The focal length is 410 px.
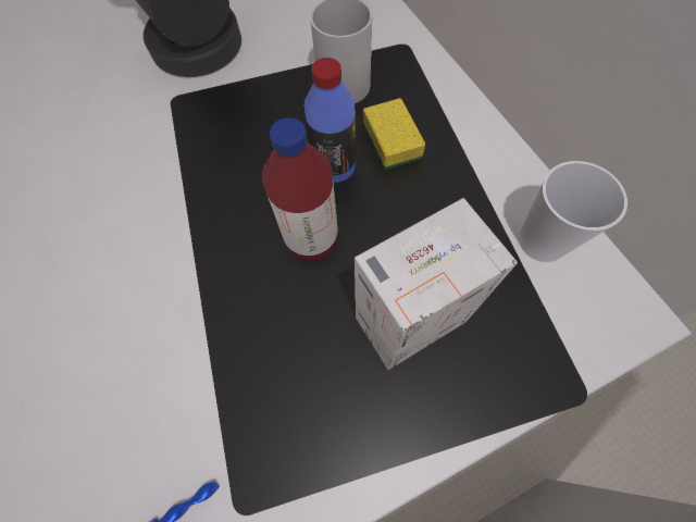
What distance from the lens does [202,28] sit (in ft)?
1.91

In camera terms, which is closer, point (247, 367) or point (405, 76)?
point (247, 367)

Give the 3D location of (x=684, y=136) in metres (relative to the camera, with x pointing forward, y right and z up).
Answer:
(0.632, 0.516, 0.191)

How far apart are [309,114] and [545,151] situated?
67.5 centimetres

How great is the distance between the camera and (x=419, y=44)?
2.136 ft

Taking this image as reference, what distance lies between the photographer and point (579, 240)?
0.42 meters

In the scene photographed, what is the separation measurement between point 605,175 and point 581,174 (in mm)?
22

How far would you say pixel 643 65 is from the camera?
64.3cm

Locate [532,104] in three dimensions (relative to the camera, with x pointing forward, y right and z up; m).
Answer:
(0.892, 0.399, 0.338)

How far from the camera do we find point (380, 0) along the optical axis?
69.6 cm

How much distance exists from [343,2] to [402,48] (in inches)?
5.62

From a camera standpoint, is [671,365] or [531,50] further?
[671,365]

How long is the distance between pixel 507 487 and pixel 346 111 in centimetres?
103.4

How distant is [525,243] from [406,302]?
25.4 centimetres

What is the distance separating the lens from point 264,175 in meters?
0.39

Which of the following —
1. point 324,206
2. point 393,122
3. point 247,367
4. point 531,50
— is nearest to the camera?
point 324,206

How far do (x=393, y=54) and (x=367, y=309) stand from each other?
0.45 m

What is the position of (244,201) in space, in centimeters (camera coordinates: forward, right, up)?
(53.9, -13.6, 7.7)

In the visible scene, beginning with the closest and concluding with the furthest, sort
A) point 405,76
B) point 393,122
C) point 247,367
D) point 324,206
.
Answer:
1. point 324,206
2. point 247,367
3. point 393,122
4. point 405,76

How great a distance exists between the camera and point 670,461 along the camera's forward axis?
3.484 feet

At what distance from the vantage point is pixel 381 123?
0.55 meters

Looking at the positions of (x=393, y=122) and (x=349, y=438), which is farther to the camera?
(x=393, y=122)

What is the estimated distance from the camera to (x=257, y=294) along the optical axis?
0.49 meters
